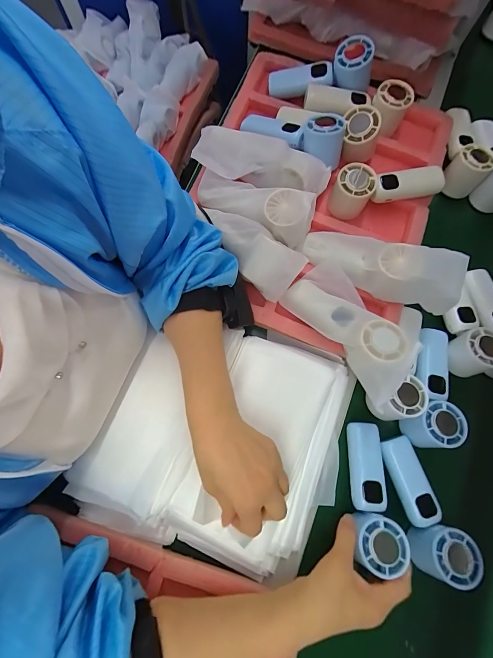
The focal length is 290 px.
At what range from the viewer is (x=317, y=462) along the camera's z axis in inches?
14.01

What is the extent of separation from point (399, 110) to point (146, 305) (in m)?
0.476

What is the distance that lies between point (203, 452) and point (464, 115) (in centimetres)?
69.1

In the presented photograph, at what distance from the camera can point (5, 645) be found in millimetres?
195

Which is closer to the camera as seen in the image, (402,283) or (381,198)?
(402,283)

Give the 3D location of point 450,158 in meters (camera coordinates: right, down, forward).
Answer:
(0.337, -0.280, 0.485)

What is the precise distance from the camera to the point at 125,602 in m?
0.256

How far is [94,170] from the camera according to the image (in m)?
0.196

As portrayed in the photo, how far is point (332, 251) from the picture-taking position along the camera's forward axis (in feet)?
1.281

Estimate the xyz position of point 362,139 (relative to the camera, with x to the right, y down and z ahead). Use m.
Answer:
(0.163, -0.266, 0.413)

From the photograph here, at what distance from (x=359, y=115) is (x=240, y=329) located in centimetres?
34.7

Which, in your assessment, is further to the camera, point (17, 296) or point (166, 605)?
point (166, 605)

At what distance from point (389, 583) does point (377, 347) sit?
9.53 inches

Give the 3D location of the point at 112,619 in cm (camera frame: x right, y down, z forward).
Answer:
(-11.0, 23.9, 24.3)

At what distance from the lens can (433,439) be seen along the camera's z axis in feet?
1.143

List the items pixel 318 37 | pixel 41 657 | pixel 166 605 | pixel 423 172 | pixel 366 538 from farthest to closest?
pixel 318 37 > pixel 423 172 > pixel 366 538 > pixel 166 605 > pixel 41 657

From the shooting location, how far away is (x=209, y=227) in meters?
0.327

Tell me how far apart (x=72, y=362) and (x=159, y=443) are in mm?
145

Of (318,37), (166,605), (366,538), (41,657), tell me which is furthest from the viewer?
(318,37)

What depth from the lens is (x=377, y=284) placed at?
0.372 m

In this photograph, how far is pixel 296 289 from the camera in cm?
39.2

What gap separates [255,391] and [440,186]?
15.69 inches

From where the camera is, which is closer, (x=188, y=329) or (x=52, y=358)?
(x=52, y=358)
